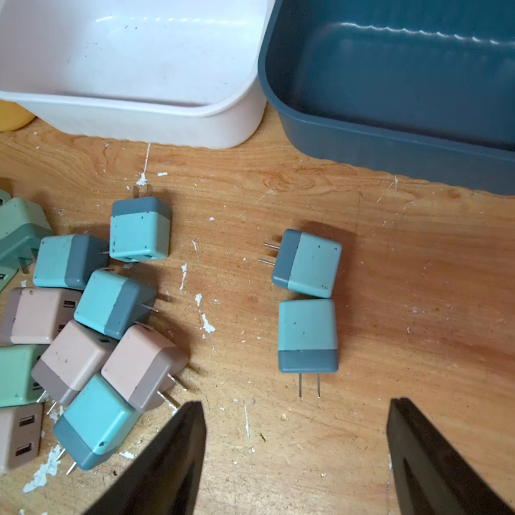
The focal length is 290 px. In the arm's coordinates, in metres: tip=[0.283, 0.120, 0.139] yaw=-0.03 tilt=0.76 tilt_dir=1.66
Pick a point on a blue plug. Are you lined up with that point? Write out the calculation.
Blue plug: pixel (306, 334)
Spot straight below the gripper: (313, 378)
Gap right in the image: about -0.004 m
Gap up in the image: about 0.027 m
Image right, in the arm's axes = (cos(yaw), sin(yaw)) = (cos(-0.03), sin(-0.03)) = (1.000, -0.030)
Image up, in the arm's axes = (-sin(yaw), cos(yaw)) = (0.030, 1.000)
Move = gap right * image right + gap up * image up = -0.004 * (1.000, -0.030) + 0.027 * (0.030, 1.000) = (-0.003, 0.027) m
New position = tip + move = (0.283, 0.120) + (-0.003, 0.027) = (0.280, 0.147) m
Distance to move = sqrt((-0.003)^2 + 0.027^2) = 0.027 m
Lined up (within 0.02 m)? 0.027 >= 0.02, so no
